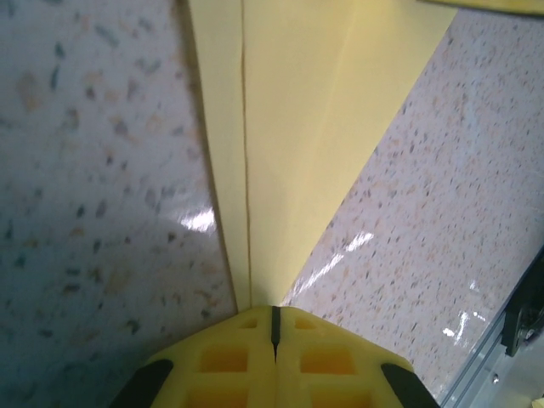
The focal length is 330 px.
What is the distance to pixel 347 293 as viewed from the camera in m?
0.119

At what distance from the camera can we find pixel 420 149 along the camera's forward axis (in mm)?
128

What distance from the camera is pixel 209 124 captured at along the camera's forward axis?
2.71 inches

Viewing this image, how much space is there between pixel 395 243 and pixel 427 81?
62mm

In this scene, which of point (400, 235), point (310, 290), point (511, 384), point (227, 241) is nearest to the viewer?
point (227, 241)

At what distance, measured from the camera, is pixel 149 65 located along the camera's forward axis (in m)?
0.059

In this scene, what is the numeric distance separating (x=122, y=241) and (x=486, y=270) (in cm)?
24.3

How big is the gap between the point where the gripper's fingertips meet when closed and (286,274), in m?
0.014

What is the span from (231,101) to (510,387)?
1.524 feet

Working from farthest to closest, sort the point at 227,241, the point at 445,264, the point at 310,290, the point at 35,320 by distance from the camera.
the point at 445,264
the point at 310,290
the point at 227,241
the point at 35,320

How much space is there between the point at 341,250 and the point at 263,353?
0.172 feet

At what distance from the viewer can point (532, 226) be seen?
283 millimetres

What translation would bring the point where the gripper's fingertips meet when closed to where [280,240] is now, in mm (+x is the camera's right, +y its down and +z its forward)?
(1, -24, -3)

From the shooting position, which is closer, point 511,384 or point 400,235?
point 400,235

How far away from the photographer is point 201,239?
0.245 feet

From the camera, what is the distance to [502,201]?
0.694 feet

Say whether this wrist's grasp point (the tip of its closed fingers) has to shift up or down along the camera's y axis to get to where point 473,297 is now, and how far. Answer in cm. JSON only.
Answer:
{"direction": "down", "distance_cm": 3.0}

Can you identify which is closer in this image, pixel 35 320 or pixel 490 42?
pixel 35 320

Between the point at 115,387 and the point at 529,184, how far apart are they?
0.952ft

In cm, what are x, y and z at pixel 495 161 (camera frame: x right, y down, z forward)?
(12.7, -2.4, 18.6)

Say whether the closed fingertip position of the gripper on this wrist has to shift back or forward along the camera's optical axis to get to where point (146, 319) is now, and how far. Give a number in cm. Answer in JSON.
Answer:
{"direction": "back", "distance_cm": 2.2}

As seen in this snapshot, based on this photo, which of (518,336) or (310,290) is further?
(518,336)

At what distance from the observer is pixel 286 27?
75mm

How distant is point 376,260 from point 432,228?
0.044 m

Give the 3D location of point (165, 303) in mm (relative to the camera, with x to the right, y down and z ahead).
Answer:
(-23, 22, 73)

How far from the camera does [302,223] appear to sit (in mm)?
94

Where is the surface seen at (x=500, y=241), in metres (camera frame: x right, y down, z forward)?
(0.161, 0.027, 0.231)
